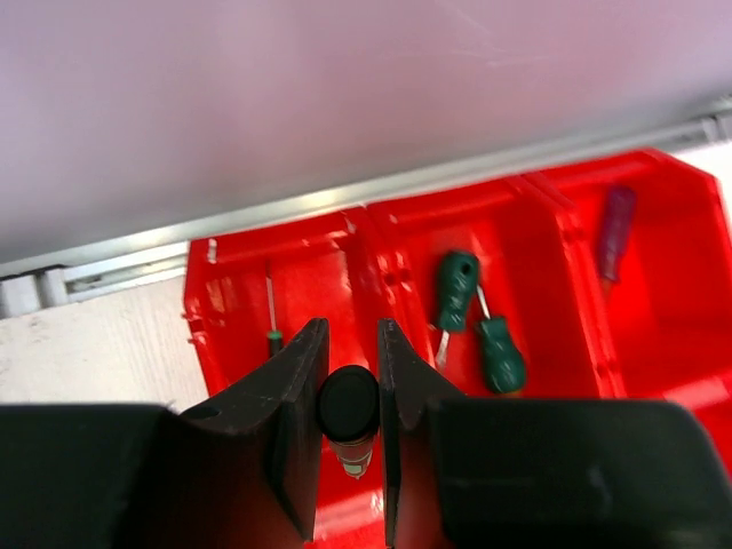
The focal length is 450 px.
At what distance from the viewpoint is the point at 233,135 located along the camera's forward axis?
0.764 feet

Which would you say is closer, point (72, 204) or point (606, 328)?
point (72, 204)

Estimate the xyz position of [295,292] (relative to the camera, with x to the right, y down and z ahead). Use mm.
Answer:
(-54, 9, 331)

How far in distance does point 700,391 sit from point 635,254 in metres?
0.12

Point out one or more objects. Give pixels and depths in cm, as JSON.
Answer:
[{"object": "bright red plastic compartment tray", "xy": [538, 229], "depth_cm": 29.9}, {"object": "thin screwdriver", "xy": [272, 315], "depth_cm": 32.5}]

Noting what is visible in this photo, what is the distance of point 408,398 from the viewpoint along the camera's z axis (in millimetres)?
82

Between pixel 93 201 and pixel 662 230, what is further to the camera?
pixel 662 230

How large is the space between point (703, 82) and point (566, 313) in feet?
0.81

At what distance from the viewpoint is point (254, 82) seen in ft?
0.63

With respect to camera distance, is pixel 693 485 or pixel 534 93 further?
pixel 534 93

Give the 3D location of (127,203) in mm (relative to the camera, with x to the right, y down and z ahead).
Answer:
(-154, -49, 282)

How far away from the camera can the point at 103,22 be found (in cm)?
13.6

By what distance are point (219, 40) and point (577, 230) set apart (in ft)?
0.77

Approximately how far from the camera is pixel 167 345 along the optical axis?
1.049ft

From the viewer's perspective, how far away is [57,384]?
0.31 m

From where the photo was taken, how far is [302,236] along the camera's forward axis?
30.6 centimetres

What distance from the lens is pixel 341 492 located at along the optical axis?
0.26 metres
